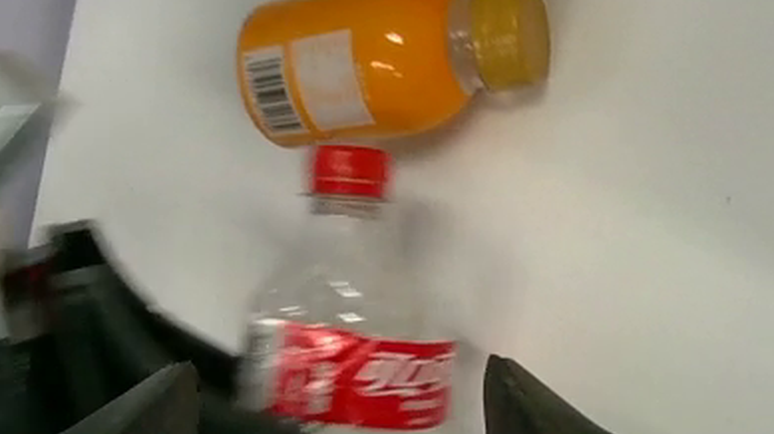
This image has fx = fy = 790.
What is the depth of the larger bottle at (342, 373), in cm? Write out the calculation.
Real size: about 7.1 cm
Endpoints: (244, 362), (448, 385)
Size in the image = sqrt((448 - 244)^2 + (385 - 362)^2) = 205 px
Depth = focal length * real size / size in the image = 790 * 7.1 / 205 = 27.4 cm
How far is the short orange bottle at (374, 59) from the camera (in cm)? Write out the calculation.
Real size: about 12.1 cm
Endpoints: (241, 86), (546, 25)
Size in the image = sqrt((546 - 241)^2 + (86 - 25)^2) = 311 px
Depth = focal length * real size / size in the image = 790 * 12.1 / 311 = 30.7 cm
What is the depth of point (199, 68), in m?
0.468
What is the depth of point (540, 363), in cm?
29.8
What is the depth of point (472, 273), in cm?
32.2
